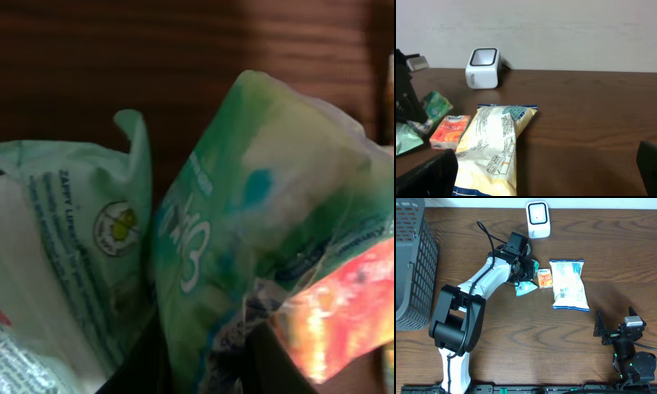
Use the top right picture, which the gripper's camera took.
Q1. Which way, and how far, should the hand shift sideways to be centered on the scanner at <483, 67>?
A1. The horizontal offset in the image from the tool tip to the scanner at <483, 67> is 16.4 cm left.

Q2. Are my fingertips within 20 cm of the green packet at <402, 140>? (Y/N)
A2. N

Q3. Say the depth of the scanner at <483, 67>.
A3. The scanner at <483, 67> has a depth from the camera of 48.2 cm.

